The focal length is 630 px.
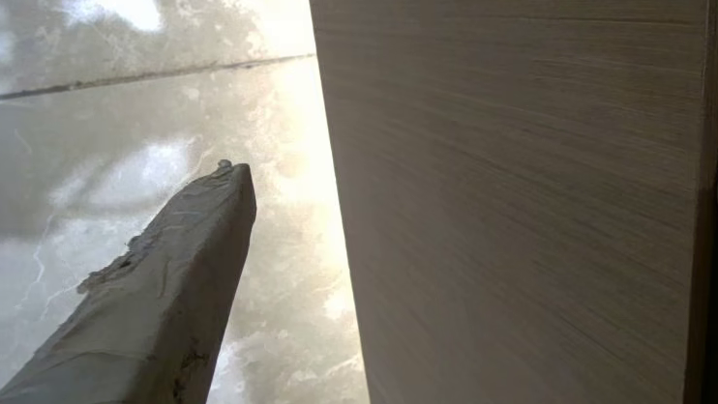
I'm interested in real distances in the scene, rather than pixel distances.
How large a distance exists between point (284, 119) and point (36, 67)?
19.2 cm

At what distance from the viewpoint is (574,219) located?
160mm

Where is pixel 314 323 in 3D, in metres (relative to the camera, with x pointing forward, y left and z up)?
(0.635, 0.043, -0.123)

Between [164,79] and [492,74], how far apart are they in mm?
414

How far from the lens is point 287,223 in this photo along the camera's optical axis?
602 millimetres

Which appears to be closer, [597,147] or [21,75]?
[597,147]

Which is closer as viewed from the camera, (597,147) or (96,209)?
(597,147)

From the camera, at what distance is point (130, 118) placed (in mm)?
540

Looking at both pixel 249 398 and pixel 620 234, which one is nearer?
pixel 620 234

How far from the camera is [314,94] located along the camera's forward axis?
1.914 ft

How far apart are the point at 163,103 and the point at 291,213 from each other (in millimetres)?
146

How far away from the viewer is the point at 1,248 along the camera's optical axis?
53.4 cm

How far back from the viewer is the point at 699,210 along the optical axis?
12.0 cm

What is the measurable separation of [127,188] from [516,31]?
0.453 m

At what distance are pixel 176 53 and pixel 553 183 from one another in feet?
1.446

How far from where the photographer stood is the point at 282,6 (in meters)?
0.556

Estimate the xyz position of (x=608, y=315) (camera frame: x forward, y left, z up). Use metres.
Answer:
(0.155, -0.065, -0.030)

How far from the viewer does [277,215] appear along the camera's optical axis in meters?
0.597

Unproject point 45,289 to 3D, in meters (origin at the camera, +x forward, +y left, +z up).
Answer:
(0.551, 0.258, -0.074)

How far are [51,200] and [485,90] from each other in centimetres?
45.1

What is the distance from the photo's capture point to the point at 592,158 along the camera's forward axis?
0.486ft
